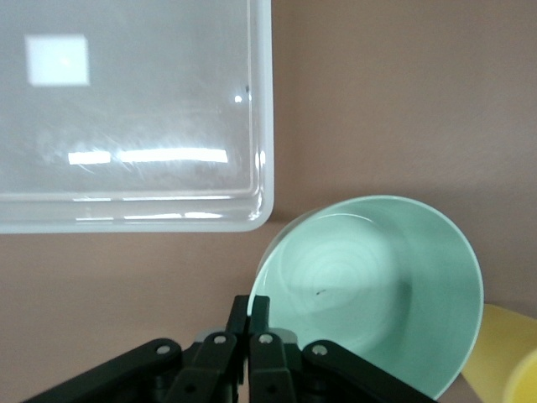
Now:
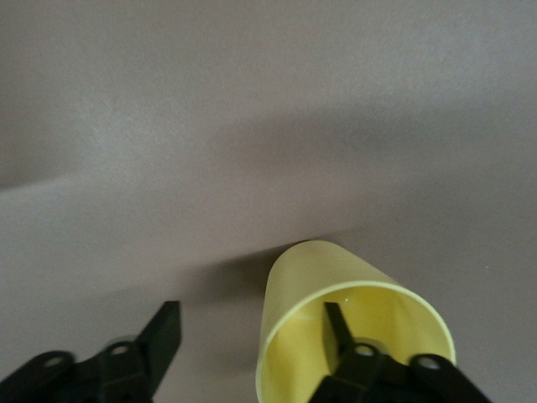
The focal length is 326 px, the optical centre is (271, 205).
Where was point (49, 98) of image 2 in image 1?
[331, 169]
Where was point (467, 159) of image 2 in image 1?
out of view
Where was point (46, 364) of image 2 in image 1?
on the gripper
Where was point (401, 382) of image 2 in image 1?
on the gripper
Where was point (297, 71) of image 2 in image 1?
[499, 182]
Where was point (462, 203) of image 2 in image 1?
out of view
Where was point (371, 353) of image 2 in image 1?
on the gripper
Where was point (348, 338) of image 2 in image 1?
on the gripper
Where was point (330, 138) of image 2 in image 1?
[512, 232]
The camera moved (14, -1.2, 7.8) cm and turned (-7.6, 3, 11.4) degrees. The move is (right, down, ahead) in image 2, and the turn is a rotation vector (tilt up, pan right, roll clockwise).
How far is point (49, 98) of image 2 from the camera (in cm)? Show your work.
In image 1: (331, 169)
Lens distortion: small
Corrected for the turn = (331, 169) rotated by (7.6, -3, -11.4) degrees = (302, 115)
Parallax in x = 302 − 49 = 253 px
Pixels from centre = 302 − 271 = 31 px
Depth = (focal length × move right − pixels from centre × move ahead) / parallax = (326 × 14 − 31 × 7.8) / 253 = (4564 − 241.8) / 253 = 4322.2 / 253 = 17.1 cm
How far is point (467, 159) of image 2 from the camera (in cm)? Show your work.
In image 1: out of view, so can't triangulate
Estimated depth ≈ 19.2 cm
